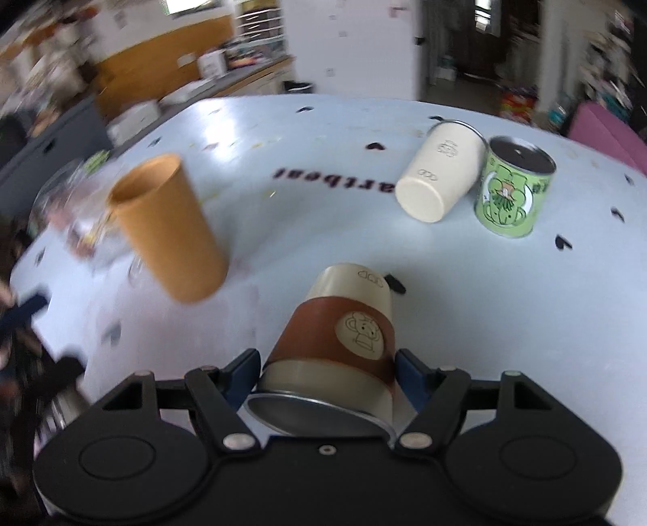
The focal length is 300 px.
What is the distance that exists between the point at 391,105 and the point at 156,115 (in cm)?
148.6

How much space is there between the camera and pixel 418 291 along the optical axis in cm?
23.6

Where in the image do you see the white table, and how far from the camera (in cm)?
(485, 304), 22.2 cm

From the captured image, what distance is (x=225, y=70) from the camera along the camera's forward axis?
1759 mm

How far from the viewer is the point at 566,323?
0.649 ft

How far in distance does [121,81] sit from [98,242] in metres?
2.048

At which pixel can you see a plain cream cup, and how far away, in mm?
(441,174), 245 mm

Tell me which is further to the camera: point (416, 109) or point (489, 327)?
point (416, 109)

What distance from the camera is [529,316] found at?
0.208 metres

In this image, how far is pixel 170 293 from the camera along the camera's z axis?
0.791 feet

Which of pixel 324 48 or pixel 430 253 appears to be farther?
pixel 324 48

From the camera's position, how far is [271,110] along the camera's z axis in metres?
0.533

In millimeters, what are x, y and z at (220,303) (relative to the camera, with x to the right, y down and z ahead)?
(-94, 19, 248)

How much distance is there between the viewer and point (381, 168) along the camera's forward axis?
0.353 metres

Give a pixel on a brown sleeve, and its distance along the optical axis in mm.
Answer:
[344,336], 122 mm

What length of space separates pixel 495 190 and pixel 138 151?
0.683 metres

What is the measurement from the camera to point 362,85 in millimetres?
2108

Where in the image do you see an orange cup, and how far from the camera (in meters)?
(170, 226), 0.188 meters

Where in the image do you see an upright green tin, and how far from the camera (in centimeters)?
[514, 186], 22.1 centimeters

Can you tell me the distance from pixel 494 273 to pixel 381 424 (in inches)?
7.58

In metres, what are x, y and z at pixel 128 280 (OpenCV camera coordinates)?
(-0.221, -0.001, 0.277)

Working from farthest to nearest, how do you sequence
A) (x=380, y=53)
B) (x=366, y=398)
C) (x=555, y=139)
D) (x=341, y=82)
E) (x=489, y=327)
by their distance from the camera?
(x=341, y=82) > (x=380, y=53) > (x=555, y=139) > (x=489, y=327) > (x=366, y=398)
